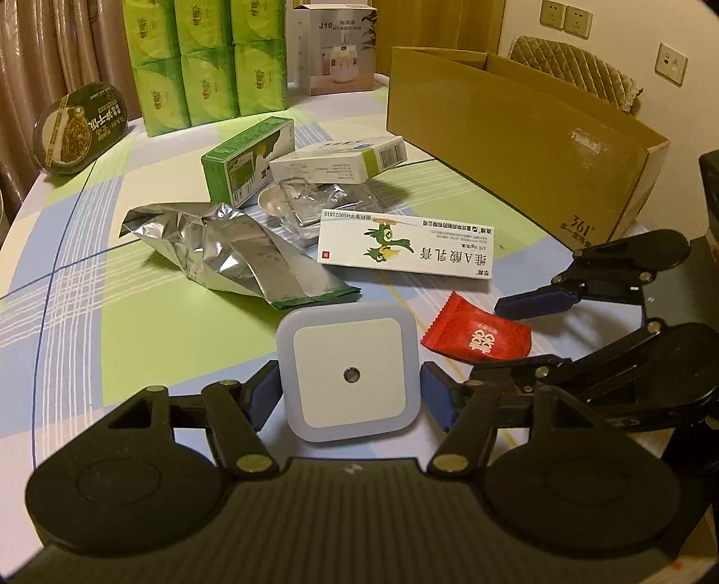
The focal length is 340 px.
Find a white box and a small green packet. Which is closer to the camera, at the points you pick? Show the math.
White box: pixel (358, 240), depth: about 22.7 cm
Small green packet: pixel (260, 64), depth: about 42.5 cm
Depths: 22.7 < 42.5
Closer to the camera: white box
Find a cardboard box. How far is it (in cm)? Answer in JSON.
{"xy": [570, 161], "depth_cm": 23.7}
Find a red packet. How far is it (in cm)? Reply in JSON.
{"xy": [465, 333], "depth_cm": 19.6}
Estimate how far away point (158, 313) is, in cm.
21.5
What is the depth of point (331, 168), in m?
0.267
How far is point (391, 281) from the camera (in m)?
0.244
